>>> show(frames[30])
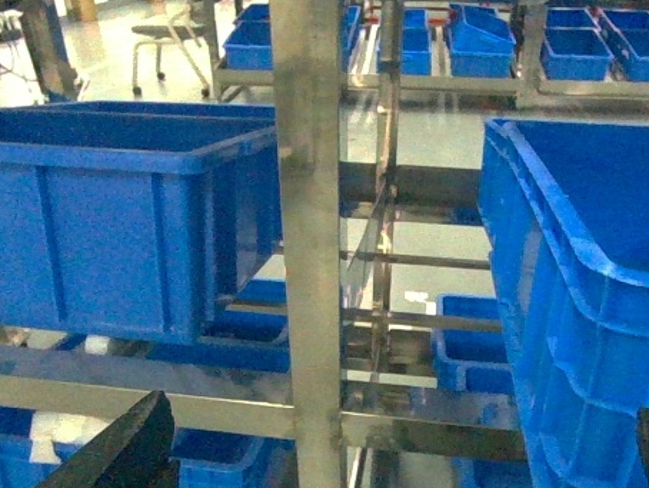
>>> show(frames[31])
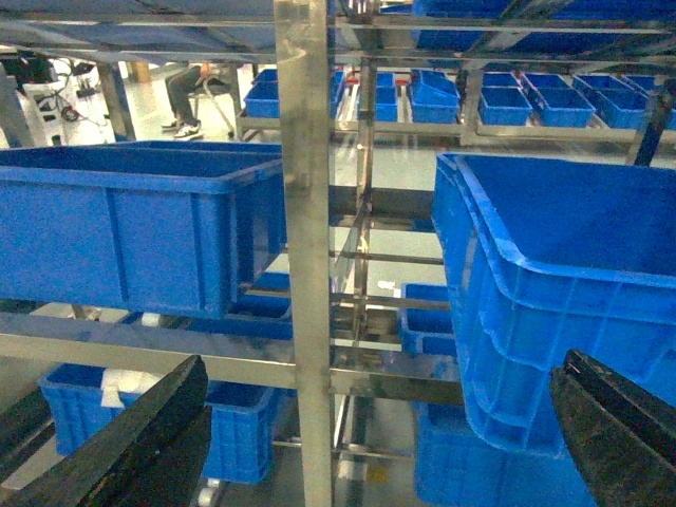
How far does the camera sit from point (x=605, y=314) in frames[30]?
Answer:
26.9 centimeters
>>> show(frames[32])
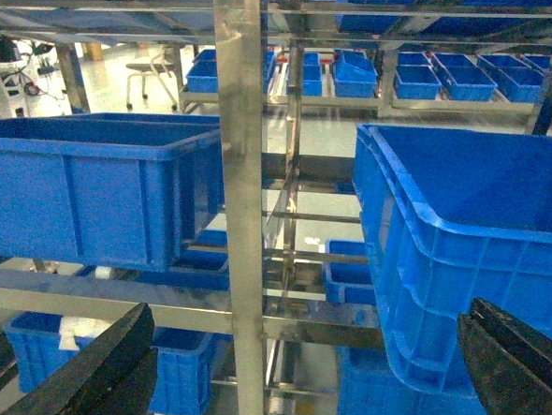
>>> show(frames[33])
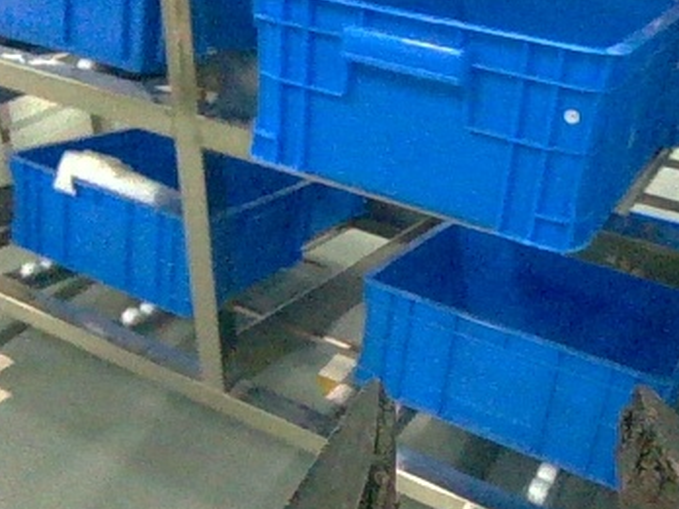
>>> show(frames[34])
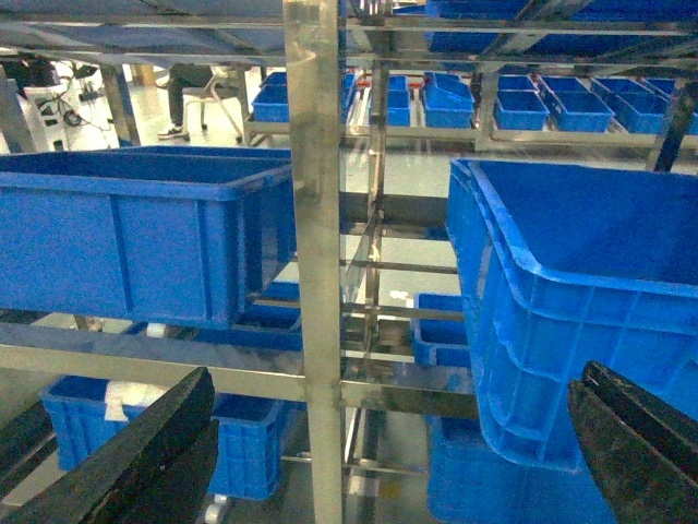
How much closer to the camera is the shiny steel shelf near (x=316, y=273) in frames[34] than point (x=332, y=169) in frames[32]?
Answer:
73.1 centimeters
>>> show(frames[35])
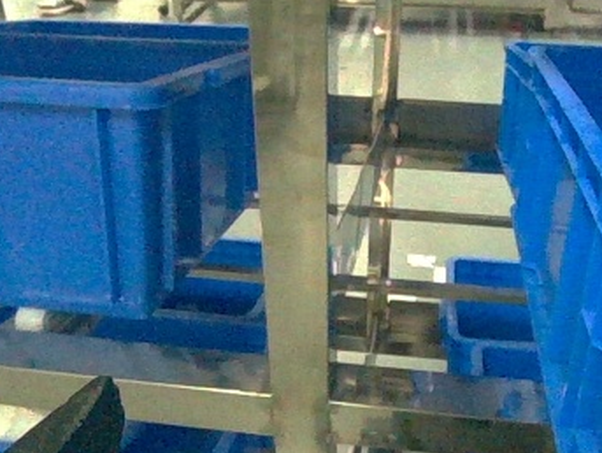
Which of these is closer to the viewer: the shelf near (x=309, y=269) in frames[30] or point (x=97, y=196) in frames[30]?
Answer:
the shelf near (x=309, y=269) in frames[30]
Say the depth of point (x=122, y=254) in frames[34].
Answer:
49.9 centimeters
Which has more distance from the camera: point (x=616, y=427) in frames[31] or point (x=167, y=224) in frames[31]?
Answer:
point (x=167, y=224) in frames[31]
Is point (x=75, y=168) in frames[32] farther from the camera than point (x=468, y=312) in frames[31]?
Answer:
yes
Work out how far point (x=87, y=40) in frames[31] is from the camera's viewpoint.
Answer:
75.2 centimeters
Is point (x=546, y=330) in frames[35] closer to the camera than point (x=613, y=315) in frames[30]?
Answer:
no
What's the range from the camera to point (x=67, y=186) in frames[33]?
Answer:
128.7 centimeters
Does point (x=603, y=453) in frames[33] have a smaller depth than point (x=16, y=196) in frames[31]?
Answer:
no
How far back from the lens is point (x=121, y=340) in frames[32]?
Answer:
8.3 centimeters
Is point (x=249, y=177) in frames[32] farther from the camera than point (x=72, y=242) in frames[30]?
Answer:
no
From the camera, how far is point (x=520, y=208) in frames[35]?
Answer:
59.4 centimeters
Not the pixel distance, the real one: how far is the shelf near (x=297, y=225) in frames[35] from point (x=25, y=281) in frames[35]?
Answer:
25.5 centimeters
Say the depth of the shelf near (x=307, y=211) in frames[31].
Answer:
36.5 centimeters
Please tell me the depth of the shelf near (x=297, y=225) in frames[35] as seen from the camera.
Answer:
38.9 centimeters
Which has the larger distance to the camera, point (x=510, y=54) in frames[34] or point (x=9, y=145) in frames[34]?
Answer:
point (x=9, y=145) in frames[34]
